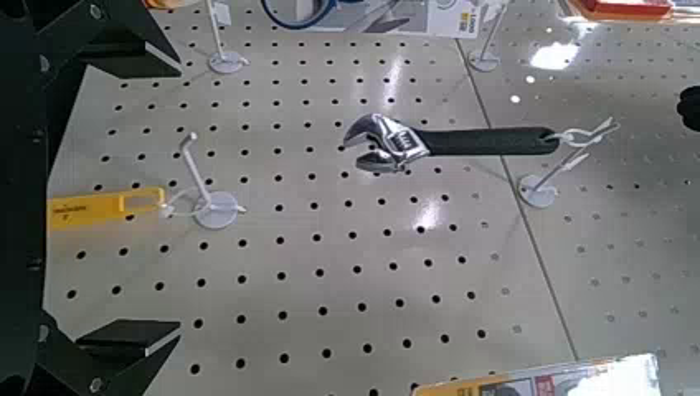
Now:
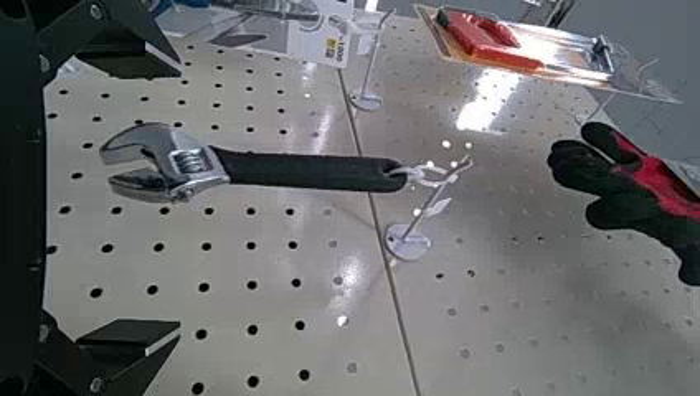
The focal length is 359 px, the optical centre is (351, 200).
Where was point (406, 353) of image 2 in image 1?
[546, 281]
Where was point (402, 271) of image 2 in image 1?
[535, 216]
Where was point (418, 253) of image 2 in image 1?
[548, 201]
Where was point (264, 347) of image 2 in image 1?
[438, 275]
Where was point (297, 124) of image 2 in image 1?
[428, 91]
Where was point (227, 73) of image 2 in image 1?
[360, 49]
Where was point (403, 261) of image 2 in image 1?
[536, 208]
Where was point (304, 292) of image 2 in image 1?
[460, 235]
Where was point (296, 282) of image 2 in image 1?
[451, 227]
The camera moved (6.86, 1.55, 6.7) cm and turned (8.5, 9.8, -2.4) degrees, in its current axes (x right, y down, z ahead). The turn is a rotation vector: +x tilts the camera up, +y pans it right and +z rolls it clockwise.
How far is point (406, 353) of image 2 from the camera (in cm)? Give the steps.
Match in image 1: (546, 281)
Lens distortion: small
Corrected for the turn = (546, 281) rotated by (-8.5, -9.8, 2.4) degrees = (475, 338)
Shift in x = 475 − 406 = 69 px
Pixels from centre = 475 − 351 = 124 px
Depth = (focal length × move right − pixels from centre × move ahead) ÷ shift = (359 × 6.86 − 124 × 6.7) ÷ 69 = (2462.74 − 830.8) ÷ 69 = 1631.94 ÷ 69 = 23.7 cm
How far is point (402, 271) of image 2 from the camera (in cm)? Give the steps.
Match in image 1: (535, 216)
Lens distortion: small
Corrected for the turn = (535, 216) rotated by (-8.5, -9.8, 2.4) degrees = (464, 273)
Shift in x = 464 − 402 = 62 px
Pixels from centre = 464 − 351 = 113 px
Depth = (focal length × move right − pixels from centre × move ahead) ÷ shift = (359 × 6.86 − 113 × 6.7) ÷ 62 = (2462.74 − 757.1) ÷ 62 = 1705.64 ÷ 62 = 27.5 cm
